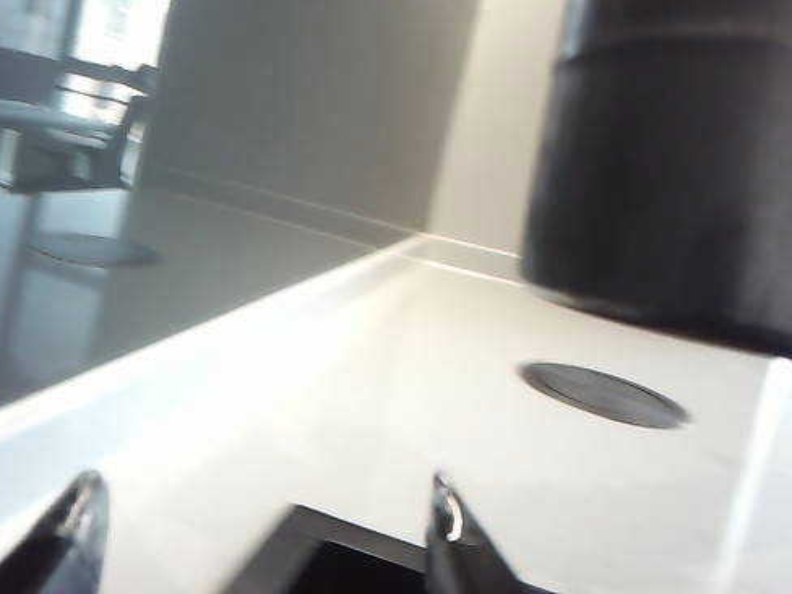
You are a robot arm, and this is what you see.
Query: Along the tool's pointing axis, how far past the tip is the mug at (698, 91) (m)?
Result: 0.047 m
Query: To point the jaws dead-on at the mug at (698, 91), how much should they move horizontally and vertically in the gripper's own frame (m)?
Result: 0.066 m to the right, then 0.038 m up
